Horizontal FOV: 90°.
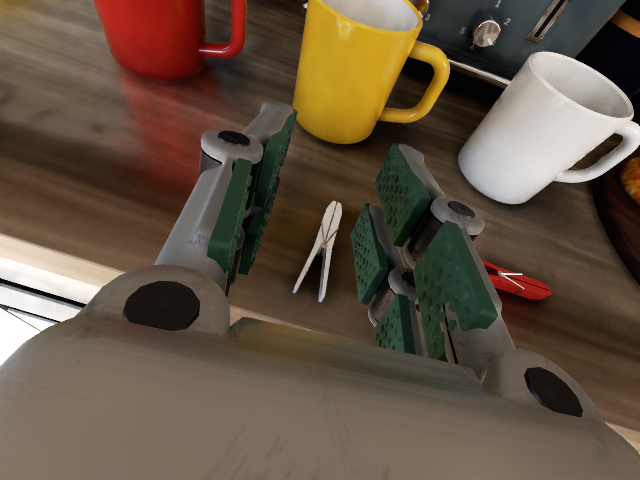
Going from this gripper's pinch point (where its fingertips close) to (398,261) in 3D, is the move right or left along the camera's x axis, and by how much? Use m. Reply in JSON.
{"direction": "right", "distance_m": 0.027}

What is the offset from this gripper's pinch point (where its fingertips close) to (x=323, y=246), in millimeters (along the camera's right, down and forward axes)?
(0, 21, 72)

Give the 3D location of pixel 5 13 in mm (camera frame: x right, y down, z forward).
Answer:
(-261, -188, 264)

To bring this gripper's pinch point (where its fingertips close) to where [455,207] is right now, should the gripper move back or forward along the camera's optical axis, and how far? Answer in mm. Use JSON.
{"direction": "back", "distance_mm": 37}

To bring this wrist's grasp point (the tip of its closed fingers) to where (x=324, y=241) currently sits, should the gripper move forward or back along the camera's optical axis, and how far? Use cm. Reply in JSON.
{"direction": "forward", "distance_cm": 7.5}

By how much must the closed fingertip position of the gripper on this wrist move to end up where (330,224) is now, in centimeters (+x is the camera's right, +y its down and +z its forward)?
(0.5, 0.6, 8.8)

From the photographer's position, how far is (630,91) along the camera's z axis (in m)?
0.372

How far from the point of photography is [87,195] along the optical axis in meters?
0.193

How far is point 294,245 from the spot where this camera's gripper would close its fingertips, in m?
0.085

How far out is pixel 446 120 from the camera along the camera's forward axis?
33.2cm

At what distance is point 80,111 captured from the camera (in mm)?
227

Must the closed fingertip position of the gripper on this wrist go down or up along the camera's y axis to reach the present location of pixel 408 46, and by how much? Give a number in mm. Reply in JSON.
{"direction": "up", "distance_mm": 113}

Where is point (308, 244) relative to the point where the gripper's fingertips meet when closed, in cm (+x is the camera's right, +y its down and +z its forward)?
(-1.0, 1.9, 8.3)

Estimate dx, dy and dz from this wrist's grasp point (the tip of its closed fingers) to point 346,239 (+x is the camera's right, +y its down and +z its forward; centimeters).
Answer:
(1.6, 1.6, 9.2)

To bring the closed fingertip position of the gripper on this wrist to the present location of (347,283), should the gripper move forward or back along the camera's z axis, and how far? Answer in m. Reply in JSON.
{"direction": "forward", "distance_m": 0.074}

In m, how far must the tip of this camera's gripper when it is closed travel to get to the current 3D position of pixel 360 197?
0.121

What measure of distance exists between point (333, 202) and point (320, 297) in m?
0.071

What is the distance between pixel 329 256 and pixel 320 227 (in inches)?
0.91

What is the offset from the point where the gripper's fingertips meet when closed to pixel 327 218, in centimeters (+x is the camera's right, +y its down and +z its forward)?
(0.2, 0.2, 8.5)
